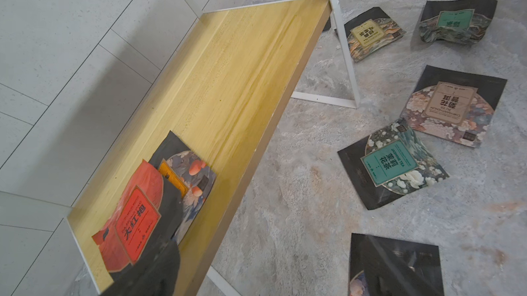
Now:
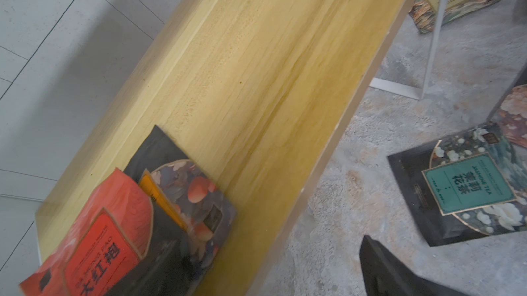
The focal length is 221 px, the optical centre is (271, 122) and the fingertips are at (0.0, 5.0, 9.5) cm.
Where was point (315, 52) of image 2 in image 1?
[262, 77]
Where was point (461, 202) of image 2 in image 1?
[386, 175]
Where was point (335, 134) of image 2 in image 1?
[272, 119]
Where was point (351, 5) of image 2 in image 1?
[281, 50]
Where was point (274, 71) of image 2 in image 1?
[239, 91]
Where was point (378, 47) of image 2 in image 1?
[293, 71]
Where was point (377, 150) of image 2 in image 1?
[331, 148]
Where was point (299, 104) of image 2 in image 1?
[254, 107]
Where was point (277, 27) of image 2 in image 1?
[241, 65]
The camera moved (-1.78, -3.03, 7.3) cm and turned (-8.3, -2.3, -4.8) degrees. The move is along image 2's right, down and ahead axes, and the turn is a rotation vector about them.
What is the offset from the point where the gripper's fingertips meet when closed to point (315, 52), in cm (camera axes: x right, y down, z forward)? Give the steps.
Match in image 1: (262, 77)
Lens distortion: small
With the camera's turn undone = (262, 77) rotated by (8.3, 2.3, 4.8) degrees = (276, 42)
Disparity in x = 276 - 315 = -39 px
Pixels from centre = 276 - 271 = 5 px
Depth = (focal length · move right - pixels from centre · move ahead) / disparity = (221 · (-1.78) - 5 · 7.3) / (-39) = (-393.38 - 36.5) / (-39) = -429.88 / (-39) = 11.0 cm
Right of the camera ≈ 2.2 cm
Down from the camera ≈ -3.3 cm
Offset = (right, down, depth) - fingertips = (2.2, -3.3, 11.0) - (0.0, 5.0, 9.5) = (2.2, -8.3, 1.5) cm
Would closing now pinch that exact spot? no
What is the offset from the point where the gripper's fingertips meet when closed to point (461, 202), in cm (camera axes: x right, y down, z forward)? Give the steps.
Match in image 1: (386, 175)
Lens distortion: small
With the camera's turn undone = (386, 175) rotated by (8.3, 2.3, 4.8) degrees = (391, 153)
Disparity in x = 391 - 461 = -70 px
Pixels from centre = 391 - 271 = 120 px
Depth = (focal length · move right - pixels from centre · move ahead) / disparity = (221 · (-1.78) - 120 · 7.3) / (-70) = (-393.38 - 876) / (-70) = -1269.38 / (-70) = 18.1 cm
Right of the camera ≈ 15.6 cm
Down from the camera ≈ 6.1 cm
Offset = (right, down, depth) - fingertips = (15.6, 6.1, 18.1) - (0.0, 5.0, 9.5) = (15.6, 1.1, 8.6) cm
Would closing now pinch that exact spot? no
